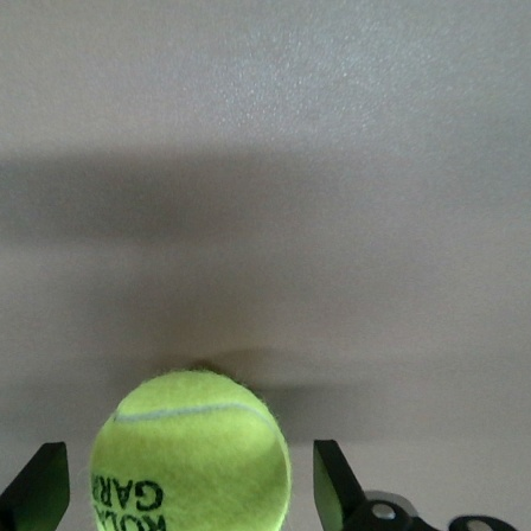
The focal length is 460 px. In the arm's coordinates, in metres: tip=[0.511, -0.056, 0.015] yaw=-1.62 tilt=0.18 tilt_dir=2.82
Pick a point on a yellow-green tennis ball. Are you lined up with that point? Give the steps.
Yellow-green tennis ball: pixel (192, 471)
Where the gripper would land: (190, 453)
Error right in the image ≈ 0.004 m
Error up in the image ≈ 0.017 m, ignoring height (the point only appears below the landing spot because of the viewpoint)
Image right, in the arm's axes = (cos(yaw), sin(yaw)) = (cos(-1.62), sin(-1.62)) = (-0.049, -0.999)
Image up, in the arm's axes = (-sin(yaw), cos(yaw)) = (0.999, -0.049)
Move = error right × image right + error up × image up = 0.004 × (-0.049, -0.999) + 0.017 × (0.999, -0.049) = (0.017, -0.005) m
Target = tip + move = (0.511, -0.056) + (0.017, -0.005) = (0.528, -0.061) m
Length of the move = √(0.017² + (-0.005)²) = 0.018 m
Lined up (within 0.02 m)? 0.018 < 0.02, so yes
